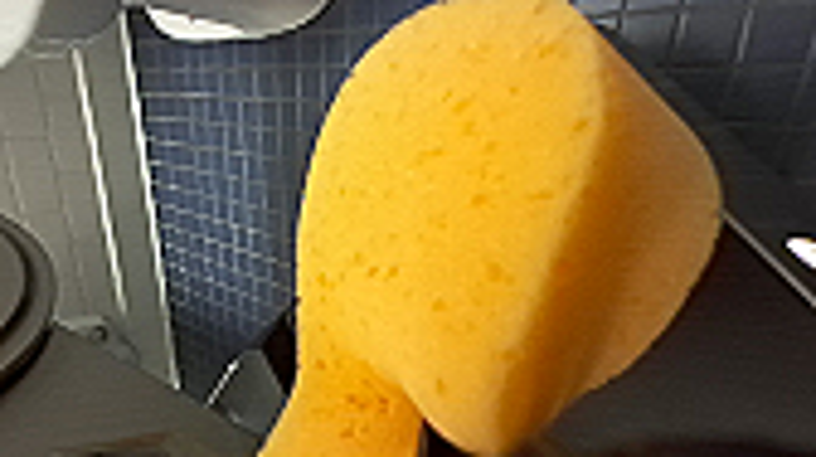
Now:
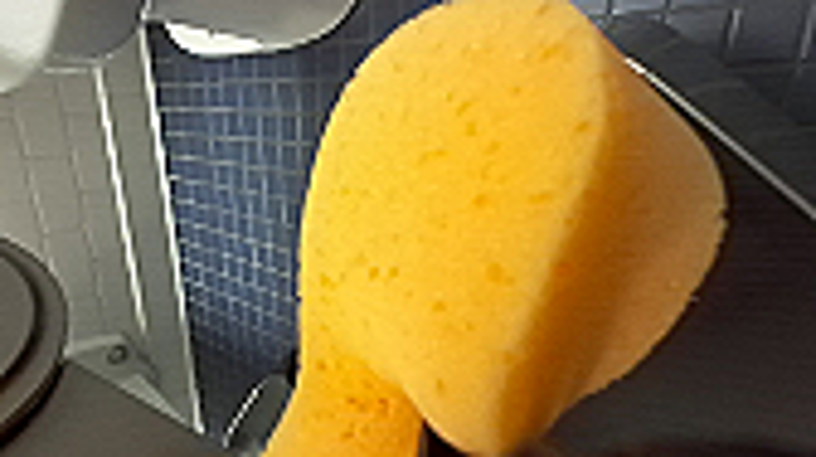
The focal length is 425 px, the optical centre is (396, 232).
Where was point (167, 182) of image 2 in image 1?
[148, 167]
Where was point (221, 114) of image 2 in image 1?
[201, 99]
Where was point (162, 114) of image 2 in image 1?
[143, 99]
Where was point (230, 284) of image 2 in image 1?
[212, 269]
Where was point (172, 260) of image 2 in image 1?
[153, 245]
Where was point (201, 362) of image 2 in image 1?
[181, 343]
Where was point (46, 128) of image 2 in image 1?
[24, 110]
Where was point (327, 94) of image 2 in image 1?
[308, 82]
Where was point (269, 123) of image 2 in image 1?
[250, 109]
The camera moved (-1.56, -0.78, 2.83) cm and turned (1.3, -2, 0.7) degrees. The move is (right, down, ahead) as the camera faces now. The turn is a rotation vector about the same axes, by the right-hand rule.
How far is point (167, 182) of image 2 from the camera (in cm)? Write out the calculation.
In image 1: (148, 167)
Lens distortion: small
Corrected for the turn = (148, 167) rotated by (-1.3, 2, -0.7) degrees = (168, 181)
Shift in x = 168 - 167 = 1 px, too small to triangulate
Depth ≈ 105.2 cm
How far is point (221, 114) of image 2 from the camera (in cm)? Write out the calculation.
In image 1: (201, 99)
Lens distortion: small
Corrected for the turn = (201, 99) rotated by (-1.3, 2, -0.7) degrees = (218, 114)
Shift in x = 218 - 221 = -3 px, too small to triangulate
Depth ≈ 86.4 cm
